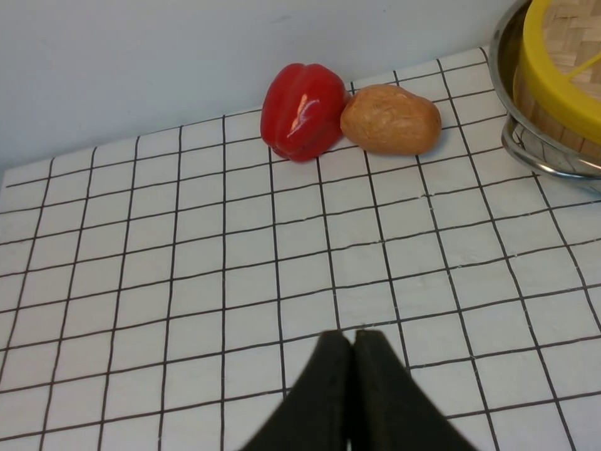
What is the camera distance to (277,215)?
51.8cm

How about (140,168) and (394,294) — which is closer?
(394,294)

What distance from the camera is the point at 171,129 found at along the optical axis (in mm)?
616

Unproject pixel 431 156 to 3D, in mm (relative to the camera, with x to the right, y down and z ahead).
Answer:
(120, -63, 516)

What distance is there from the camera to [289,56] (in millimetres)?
575

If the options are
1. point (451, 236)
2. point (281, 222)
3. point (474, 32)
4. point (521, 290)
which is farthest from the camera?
point (474, 32)

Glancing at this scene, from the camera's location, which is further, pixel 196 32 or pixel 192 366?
pixel 196 32

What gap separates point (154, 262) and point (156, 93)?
0.184 metres

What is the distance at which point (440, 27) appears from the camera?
1.864ft

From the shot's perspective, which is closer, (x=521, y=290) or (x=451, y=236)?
(x=521, y=290)

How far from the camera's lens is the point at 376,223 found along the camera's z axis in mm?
487

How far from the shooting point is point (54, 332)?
0.497 m

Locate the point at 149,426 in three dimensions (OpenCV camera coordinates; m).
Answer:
(-0.111, 0.149, 0.429)

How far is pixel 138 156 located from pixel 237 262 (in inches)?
7.37

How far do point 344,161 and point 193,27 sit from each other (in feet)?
0.613

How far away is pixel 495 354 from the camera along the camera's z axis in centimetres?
39.7

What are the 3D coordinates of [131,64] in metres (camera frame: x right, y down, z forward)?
(-0.162, -0.155, 0.562)

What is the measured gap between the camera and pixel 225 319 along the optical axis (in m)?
0.466

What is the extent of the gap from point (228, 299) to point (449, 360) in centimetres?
18.7

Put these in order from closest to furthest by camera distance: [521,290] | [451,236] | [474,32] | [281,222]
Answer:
1. [521,290]
2. [451,236]
3. [281,222]
4. [474,32]

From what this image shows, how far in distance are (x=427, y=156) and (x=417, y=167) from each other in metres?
0.016

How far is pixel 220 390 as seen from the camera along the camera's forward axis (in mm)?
432

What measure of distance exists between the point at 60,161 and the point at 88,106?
0.240 ft
